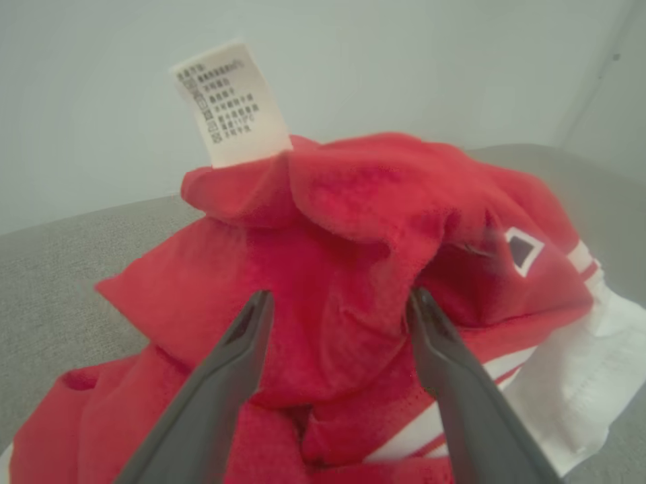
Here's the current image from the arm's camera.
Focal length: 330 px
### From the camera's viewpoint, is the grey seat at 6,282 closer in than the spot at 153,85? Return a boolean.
true

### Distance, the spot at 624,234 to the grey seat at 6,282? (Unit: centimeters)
51

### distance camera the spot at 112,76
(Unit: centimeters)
38

